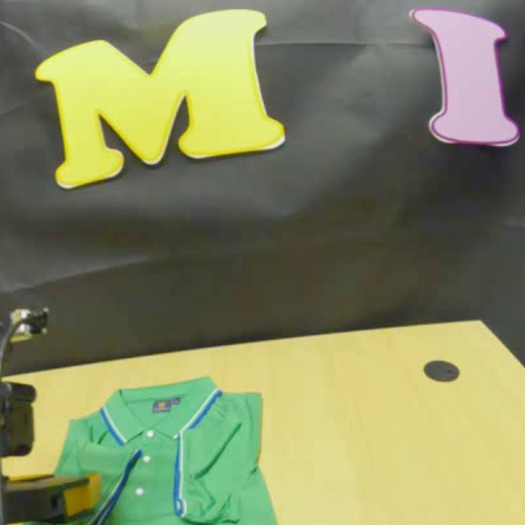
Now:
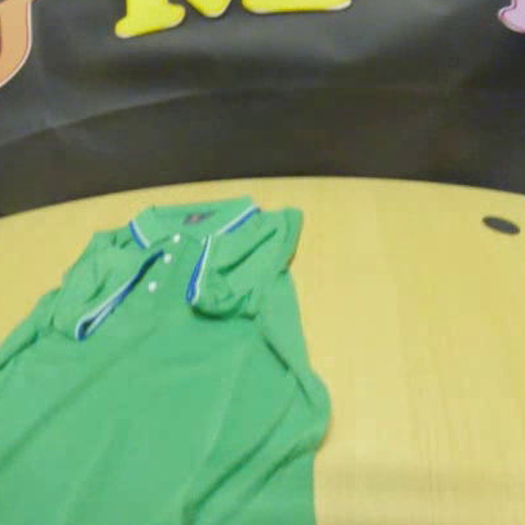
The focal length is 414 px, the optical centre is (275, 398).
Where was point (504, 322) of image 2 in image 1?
[450, 488]
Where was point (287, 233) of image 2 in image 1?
[251, 425]
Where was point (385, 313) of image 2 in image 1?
[346, 501]
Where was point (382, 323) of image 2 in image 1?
[344, 512]
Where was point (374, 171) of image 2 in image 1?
[318, 324]
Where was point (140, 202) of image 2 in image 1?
[107, 382]
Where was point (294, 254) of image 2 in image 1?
[260, 447]
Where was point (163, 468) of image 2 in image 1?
out of view
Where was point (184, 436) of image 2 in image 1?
out of view
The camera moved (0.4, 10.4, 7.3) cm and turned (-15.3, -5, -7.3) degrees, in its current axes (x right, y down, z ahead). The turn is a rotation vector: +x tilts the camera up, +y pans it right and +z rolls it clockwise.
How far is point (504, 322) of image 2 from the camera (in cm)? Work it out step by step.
In image 1: (450, 488)
Lens distortion: too large to triangulate
Depth by eye ≈ 33.5 cm
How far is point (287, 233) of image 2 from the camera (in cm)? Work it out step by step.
In image 1: (251, 425)
Lens distortion: too large to triangulate
Depth by eye ≈ 45.2 cm
